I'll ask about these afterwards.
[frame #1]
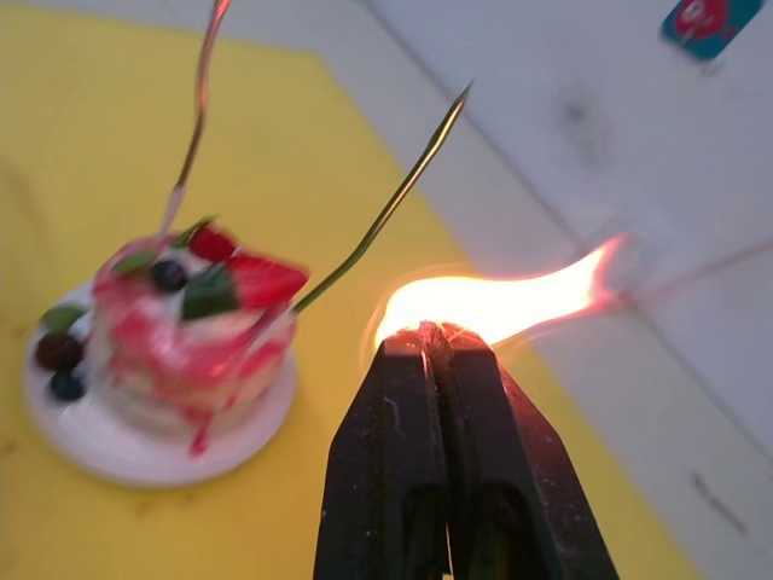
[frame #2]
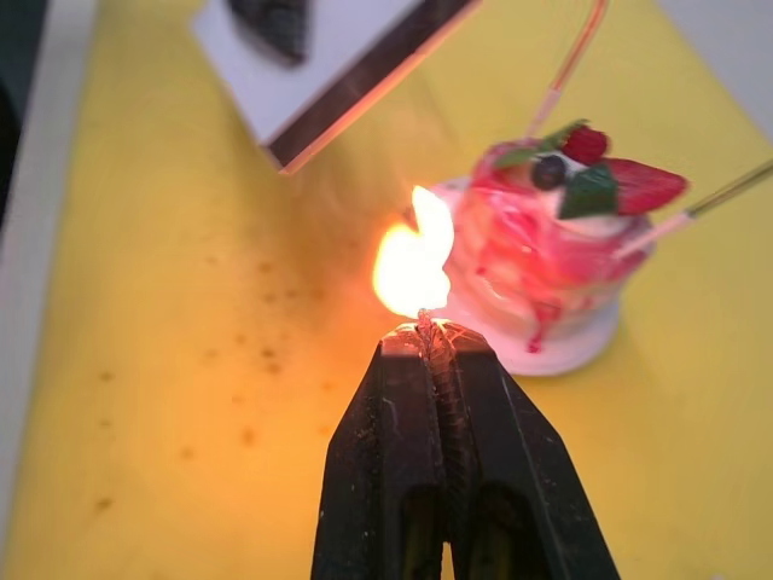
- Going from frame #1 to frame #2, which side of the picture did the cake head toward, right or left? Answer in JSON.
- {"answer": "right"}
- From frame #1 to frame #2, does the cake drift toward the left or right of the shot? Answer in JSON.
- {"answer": "right"}
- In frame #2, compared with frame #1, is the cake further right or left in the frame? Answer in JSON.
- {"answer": "right"}
